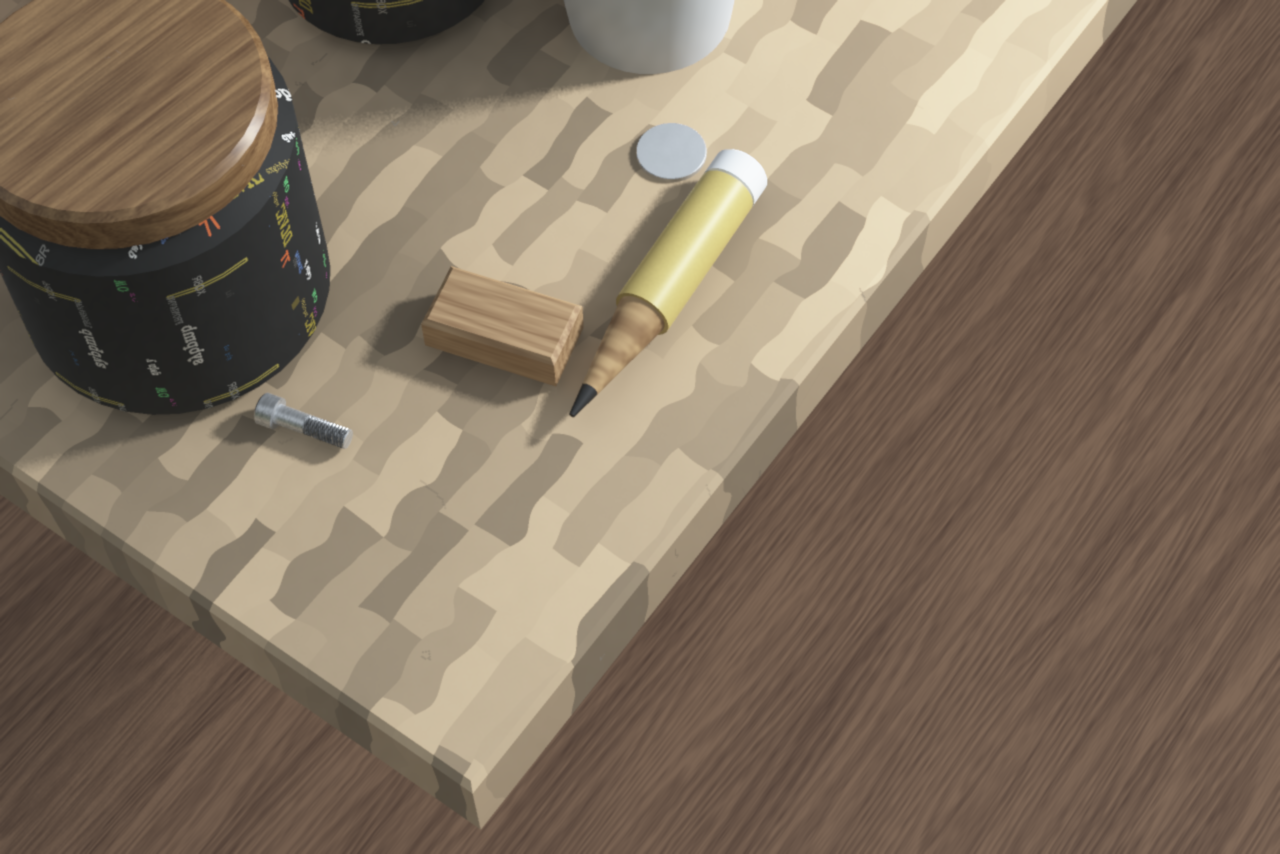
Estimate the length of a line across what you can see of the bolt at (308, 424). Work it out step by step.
Physical span ~ 2.9 cm
Endpoints: (256, 405), (350, 440)
Span in the image = sqrt((350 - 256)**2 + (440 - 405)**2) = 100 px
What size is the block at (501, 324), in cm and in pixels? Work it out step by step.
Physical span ~ 4.2 cm
Endpoints: (432, 303), (573, 347)
Span in the image = sqrt((573 - 432)**2 + (347 - 303)**2) = 148 px
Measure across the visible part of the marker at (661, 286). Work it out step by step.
Physical span ~ 1.7 cm
Endpoints: (636, 269), (685, 303)
Span in the image = sqrt((685 - 636)**2 + (303 - 269)**2) = 60 px
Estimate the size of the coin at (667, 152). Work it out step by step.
Physical span ~ 2.1 cm
Endpoints: (636, 152), (705, 152)
Span in the image = 705 - 636 = 69 px
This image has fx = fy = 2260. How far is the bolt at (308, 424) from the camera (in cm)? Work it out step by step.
Distance from the camera = focal length * physical span / span in the image = 2260 * 2.9 / 100 = 65.5 cm
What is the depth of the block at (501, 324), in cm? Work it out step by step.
Distance from the camera = focal length * physical span / span in the image = 2260 * 4.2 / 148 = 64.1 cm
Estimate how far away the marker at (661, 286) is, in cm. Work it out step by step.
Distance from the camera = focal length * physical span / span in the image = 2260 * 1.7 / 60 = 64.0 cm
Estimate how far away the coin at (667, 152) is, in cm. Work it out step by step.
Distance from the camera = focal length * physical span / span in the image = 2260 * 2.1 / 69 = 68.8 cm
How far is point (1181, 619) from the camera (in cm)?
137.0
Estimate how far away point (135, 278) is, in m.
0.576
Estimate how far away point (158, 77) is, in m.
0.581
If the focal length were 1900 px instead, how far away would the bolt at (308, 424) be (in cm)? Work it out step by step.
Distance from the camera = focal length * physical span / span in the image = 1900 * 2.9 / 100 = 55.1 cm
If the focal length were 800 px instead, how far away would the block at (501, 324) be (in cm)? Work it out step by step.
Distance from the camera = focal length * physical span / span in the image = 800 * 4.2 / 148 = 22.7 cm
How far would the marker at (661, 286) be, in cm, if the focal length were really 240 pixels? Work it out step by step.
Distance from the camera = focal length * physical span / span in the image = 240 * 1.7 / 60 = 6.8 cm
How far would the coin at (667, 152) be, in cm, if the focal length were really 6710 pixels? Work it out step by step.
Distance from the camera = focal length * physical span / span in the image = 6710 * 2.1 / 69 = 204.2 cm
